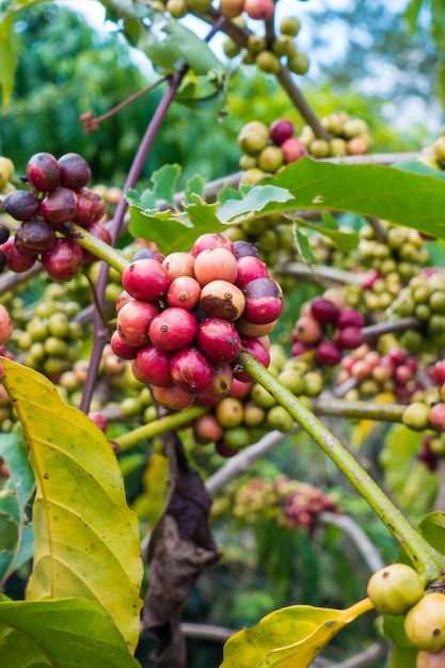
Answer this for the image: the coffee cherry cluster at 194,319 closer to the camera than the berry stalk at 159,427? Answer in JSON.
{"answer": true}

Answer this for the image: the unripe green berry at 395,589 closer to the camera than the spot at 295,196? Answer in JSON.
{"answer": true}

For the log: distance between the ripe red berry at 191,370 and the yellow leaf at 288,636, in inches? Answer in JSON.
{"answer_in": 3.2}

If I'm looking through this camera, how far away is the ripe red berry at 191,370, in inches? Answer in JSON.
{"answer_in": 12.8}

